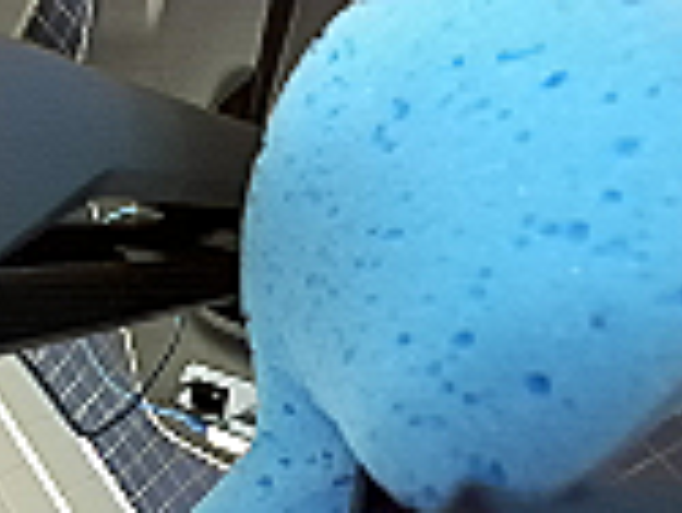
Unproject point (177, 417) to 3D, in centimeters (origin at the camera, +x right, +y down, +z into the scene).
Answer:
(-15.1, 14.9, 43.4)

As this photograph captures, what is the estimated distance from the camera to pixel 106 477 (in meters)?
0.945

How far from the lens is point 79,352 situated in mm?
929

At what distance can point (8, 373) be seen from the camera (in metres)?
0.955

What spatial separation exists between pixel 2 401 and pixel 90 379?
0.178 metres

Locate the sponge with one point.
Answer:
[521, 259]

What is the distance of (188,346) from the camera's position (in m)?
0.457

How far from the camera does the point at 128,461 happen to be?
0.920m

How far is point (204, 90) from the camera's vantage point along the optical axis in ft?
1.484

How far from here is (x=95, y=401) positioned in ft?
3.058

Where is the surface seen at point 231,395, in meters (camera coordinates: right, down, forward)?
(-0.102, 0.130, 0.439)

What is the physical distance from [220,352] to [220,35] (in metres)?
0.298

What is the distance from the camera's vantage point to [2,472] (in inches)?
33.14
